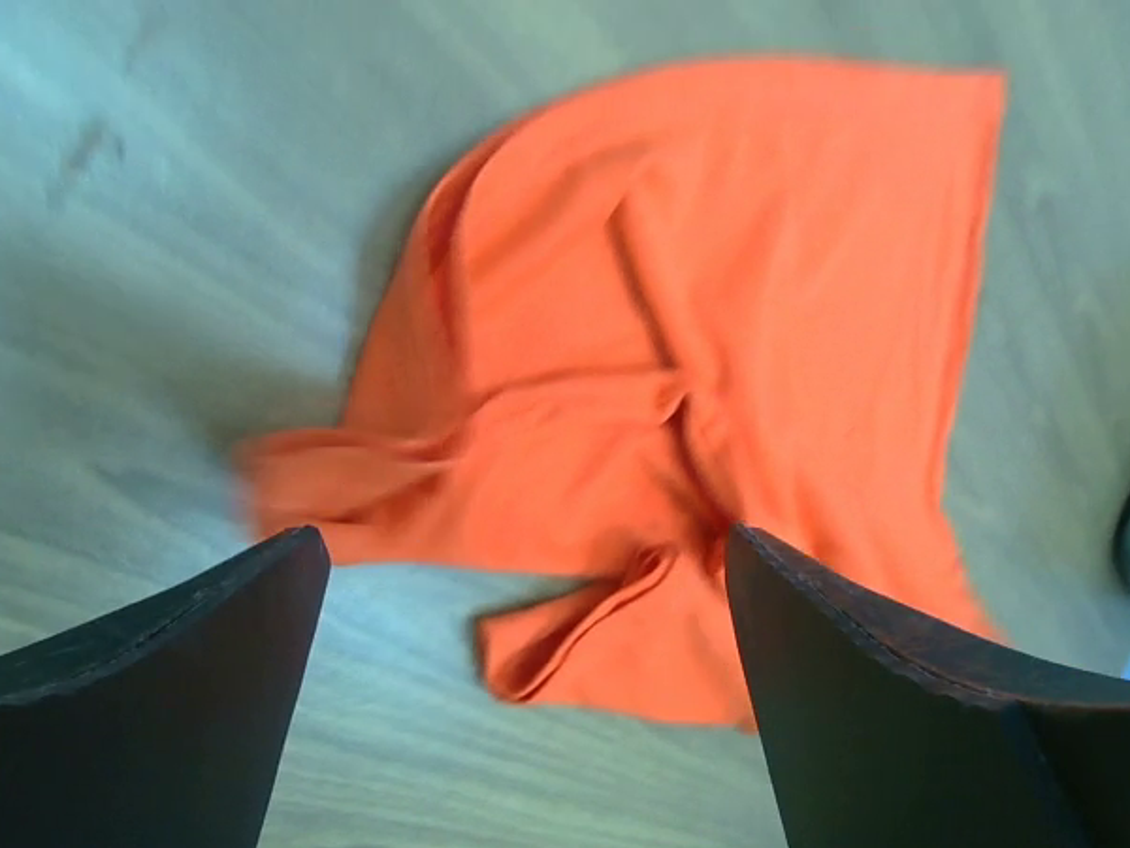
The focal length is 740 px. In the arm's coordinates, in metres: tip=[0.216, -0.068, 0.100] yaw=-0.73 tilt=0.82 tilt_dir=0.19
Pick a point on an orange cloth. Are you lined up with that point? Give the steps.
Orange cloth: pixel (675, 315)
Where the gripper would land if lowered straight down: (376, 455)
Offset right in the image: about 0.119 m
Offset up in the image: about 0.035 m
Image right, in the arm's axes = (cos(yaw), sin(yaw)) = (cos(-0.73), sin(-0.73)) = (0.745, -0.667)
Image up, in the arm's axes = (-sin(yaw), cos(yaw)) = (0.667, 0.745)
Move = offset right * image right + offset up * image up = 0.119 * (0.745, -0.667) + 0.035 * (0.667, 0.745) = (0.112, -0.053) m
Goal = tip + move = (0.216, -0.068) + (0.112, -0.053) = (0.328, -0.121) m
Distance to move = sqrt(0.112^2 + (-0.053)^2) = 0.124 m
Lined up (within 0.02 m)? 0.124 >= 0.02, so no
